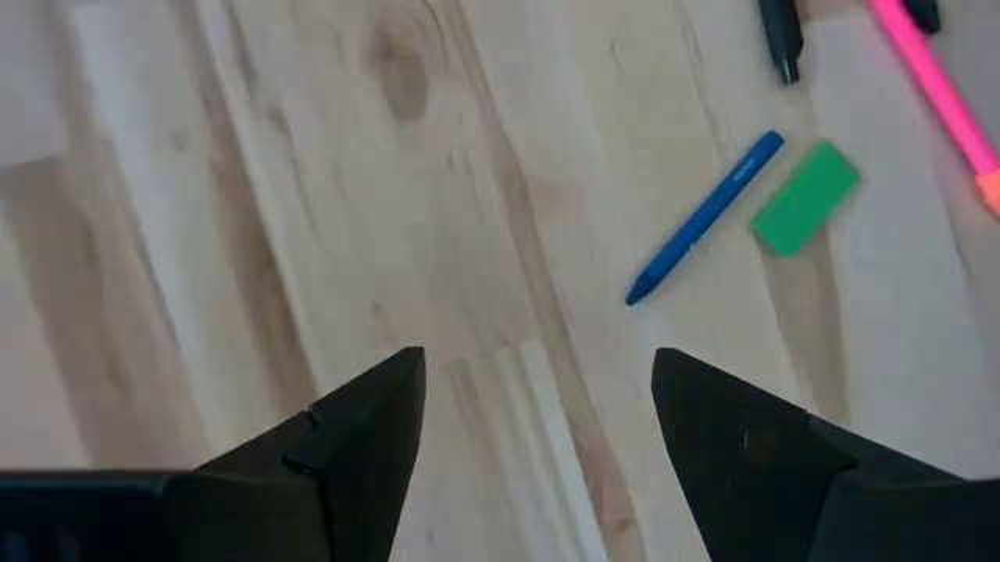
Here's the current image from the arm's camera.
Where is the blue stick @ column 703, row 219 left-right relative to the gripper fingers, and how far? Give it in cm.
My estimate is 6.8 centimeters right.
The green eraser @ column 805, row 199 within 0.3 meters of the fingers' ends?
yep
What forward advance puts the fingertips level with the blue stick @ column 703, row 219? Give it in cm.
Around 9.9 centimeters to go.
